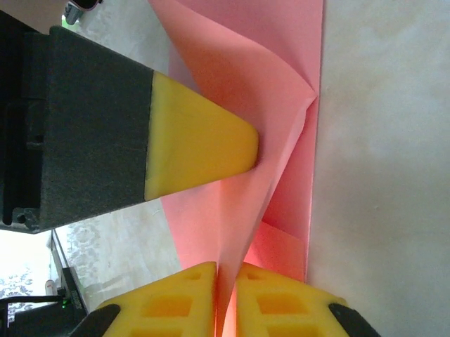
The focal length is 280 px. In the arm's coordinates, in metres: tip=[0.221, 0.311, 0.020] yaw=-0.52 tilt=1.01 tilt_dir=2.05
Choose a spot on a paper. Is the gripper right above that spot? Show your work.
Paper: pixel (249, 53)
Spot straight below the gripper: (226, 275)
Gap right in the image ~ 0.006 m
Gap up in the image ~ 0.076 m
Image right, in the arm's axes = (cos(yaw), sin(yaw)) = (cos(-0.52), sin(-0.52)) = (0.868, -0.497)
Image up, in the arm's axes = (-sin(yaw), cos(yaw)) = (0.497, 0.868)
Move = gap right * image right + gap up * image up = 0.006 * (0.868, -0.497) + 0.076 * (0.497, 0.868) = (0.043, 0.063) m
Target = tip + move = (0.221, 0.311) + (0.043, 0.063) = (0.264, 0.374) m
Distance to move = sqrt(0.043**2 + 0.063**2) = 0.076 m
Lined up (within 0.02 m)? 0.076 >= 0.02, so no
